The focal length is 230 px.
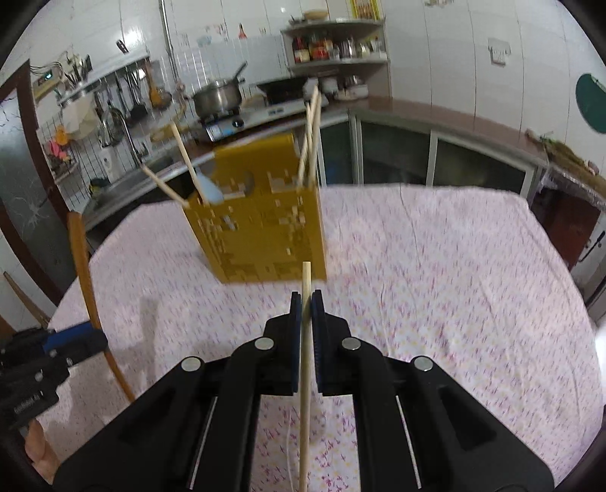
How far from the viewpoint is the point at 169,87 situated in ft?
3.179

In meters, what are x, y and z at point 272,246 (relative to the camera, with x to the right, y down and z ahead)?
(-0.035, 0.005, 0.268)

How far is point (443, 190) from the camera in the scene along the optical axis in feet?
1.346

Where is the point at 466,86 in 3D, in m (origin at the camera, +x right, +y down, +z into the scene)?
(1.018, -0.968, 0.945)

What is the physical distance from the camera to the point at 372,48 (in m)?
1.179

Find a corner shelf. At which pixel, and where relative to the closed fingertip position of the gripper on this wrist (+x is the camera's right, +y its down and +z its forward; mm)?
(337, 49), offset (240, -1384, 1094)

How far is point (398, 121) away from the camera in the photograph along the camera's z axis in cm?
99.7

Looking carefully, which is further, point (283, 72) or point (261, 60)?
point (283, 72)

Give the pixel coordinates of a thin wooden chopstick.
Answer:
(306, 341)

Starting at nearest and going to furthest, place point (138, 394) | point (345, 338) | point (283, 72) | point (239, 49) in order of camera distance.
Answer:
1. point (345, 338)
2. point (138, 394)
3. point (239, 49)
4. point (283, 72)

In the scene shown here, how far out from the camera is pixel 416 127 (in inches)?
36.74

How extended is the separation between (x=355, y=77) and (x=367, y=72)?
0.118 meters

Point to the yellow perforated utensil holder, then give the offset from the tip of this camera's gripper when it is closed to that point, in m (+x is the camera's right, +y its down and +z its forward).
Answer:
[265,223], offset (-0.041, -0.055, 0.119)

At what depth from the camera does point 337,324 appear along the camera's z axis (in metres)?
0.092

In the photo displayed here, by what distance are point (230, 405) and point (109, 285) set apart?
46.6cm

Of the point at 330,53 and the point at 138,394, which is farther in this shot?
the point at 330,53

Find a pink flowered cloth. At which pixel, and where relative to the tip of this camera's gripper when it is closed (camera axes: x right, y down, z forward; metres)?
[454,265], offset (0.207, -0.004, 0.142)

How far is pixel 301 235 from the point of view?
25.6cm

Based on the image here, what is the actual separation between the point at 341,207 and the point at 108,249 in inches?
21.98

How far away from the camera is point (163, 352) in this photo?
0.239 metres

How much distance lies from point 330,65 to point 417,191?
160.7cm
